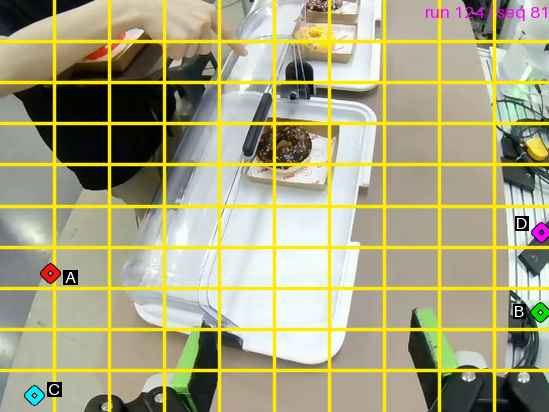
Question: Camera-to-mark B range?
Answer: 0.556 m

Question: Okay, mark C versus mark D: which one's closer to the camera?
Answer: mark D

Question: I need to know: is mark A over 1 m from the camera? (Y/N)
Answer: Y

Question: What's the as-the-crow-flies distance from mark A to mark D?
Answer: 1.971 m

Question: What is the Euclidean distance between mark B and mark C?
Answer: 1.903 m

